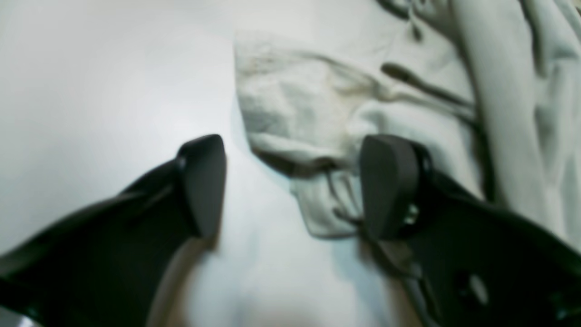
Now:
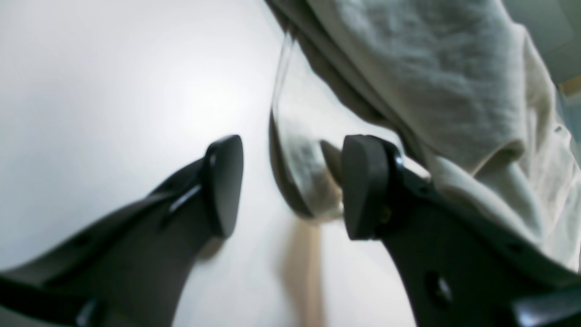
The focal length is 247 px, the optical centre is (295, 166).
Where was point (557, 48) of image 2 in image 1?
out of view
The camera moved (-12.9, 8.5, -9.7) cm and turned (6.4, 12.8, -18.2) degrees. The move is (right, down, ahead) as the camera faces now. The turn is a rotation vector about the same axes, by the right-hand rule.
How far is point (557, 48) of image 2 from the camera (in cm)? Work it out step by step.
Match in image 1: out of view, so can't triangulate
Estimated depth ≈ 52.6 cm
